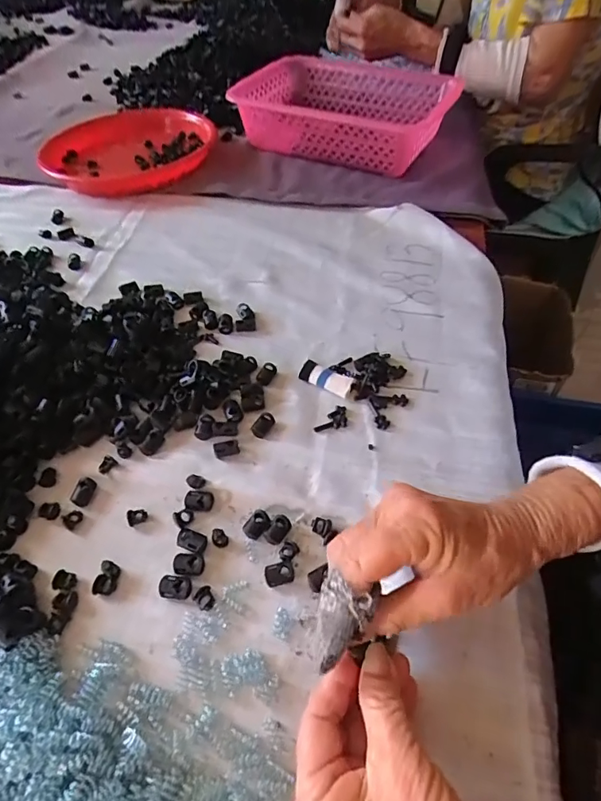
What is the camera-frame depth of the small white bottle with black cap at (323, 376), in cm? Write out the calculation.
Edge pixels: (301, 368), (354, 391)
Physical size parallel to the image plane ~ 5.1 cm
Size in the image = sqrt((354 - 301)**2 + (391 - 368)**2) = 58 px
Focal length ~ 470 px
Depth = focal length * physical size / size in the image = 470 * 5.1 / 58 = 41.3 cm
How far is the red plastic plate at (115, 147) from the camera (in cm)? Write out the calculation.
Edge pixels: (44, 172), (217, 131)
Physical size parallel to the image plane ~ 25.9 cm
Size in the image = sqrt((217 - 44)**2 + (172 - 131)**2) = 178 px
Depth = focal length * physical size / size in the image = 470 * 25.9 / 178 = 68.4 cm
